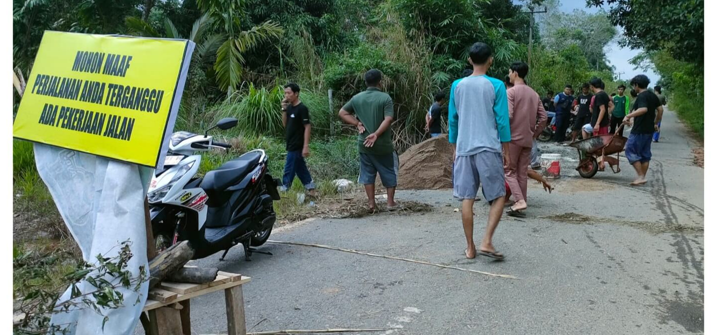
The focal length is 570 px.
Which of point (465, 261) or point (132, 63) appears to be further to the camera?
point (465, 261)

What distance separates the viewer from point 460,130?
17.7ft

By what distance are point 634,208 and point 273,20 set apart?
1319 cm

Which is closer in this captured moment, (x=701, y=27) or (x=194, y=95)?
(x=701, y=27)

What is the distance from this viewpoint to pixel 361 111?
7.30 meters

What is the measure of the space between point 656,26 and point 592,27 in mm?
64199

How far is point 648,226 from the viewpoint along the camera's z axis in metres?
6.83

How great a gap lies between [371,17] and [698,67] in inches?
438

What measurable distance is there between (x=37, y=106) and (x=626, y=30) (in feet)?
63.3

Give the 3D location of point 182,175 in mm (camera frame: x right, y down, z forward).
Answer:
(-1463, 69, 4790)

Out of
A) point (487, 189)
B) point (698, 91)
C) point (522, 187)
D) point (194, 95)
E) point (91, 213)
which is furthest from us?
point (698, 91)

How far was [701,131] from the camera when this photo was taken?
21113mm

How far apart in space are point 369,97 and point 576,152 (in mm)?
9431

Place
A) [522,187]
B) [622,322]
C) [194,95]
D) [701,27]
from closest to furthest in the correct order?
1. [622,322]
2. [522,187]
3. [701,27]
4. [194,95]

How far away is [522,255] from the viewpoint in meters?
5.62

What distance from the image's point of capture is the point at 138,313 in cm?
277

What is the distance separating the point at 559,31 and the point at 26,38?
54.2 meters

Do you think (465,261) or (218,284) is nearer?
(218,284)

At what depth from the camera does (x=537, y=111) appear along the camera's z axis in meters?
7.76

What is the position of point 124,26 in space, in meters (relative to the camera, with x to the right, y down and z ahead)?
(-6.48, -3.90, 15.91)

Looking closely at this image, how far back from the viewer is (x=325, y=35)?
1883 cm

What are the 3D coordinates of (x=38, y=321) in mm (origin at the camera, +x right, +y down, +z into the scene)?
(-1432, 691, 2570)

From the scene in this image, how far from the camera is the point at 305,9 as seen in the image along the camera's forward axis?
19.6m
